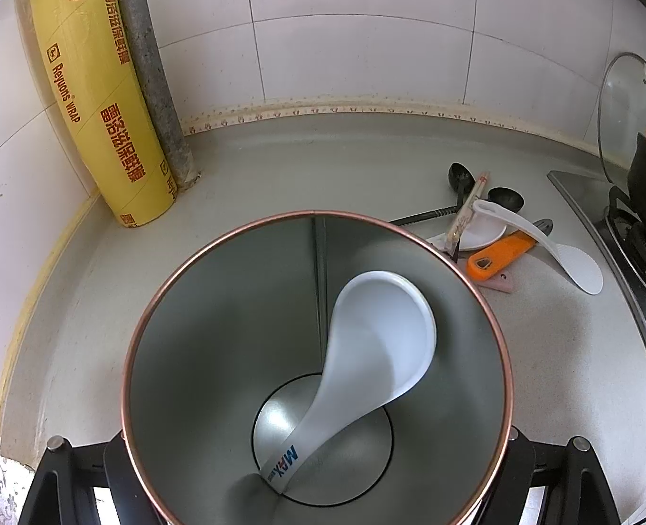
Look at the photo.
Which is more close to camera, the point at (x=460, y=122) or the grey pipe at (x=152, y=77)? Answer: That would be the grey pipe at (x=152, y=77).
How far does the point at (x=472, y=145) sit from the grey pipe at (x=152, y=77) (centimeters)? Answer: roughly 45.9 cm
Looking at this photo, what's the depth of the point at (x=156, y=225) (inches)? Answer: About 12.1 in from the camera.
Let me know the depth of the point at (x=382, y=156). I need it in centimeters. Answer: Depth: 37.4 cm.
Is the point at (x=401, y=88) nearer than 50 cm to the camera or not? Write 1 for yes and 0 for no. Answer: 1
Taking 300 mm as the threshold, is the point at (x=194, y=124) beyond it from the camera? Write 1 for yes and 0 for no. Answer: 1
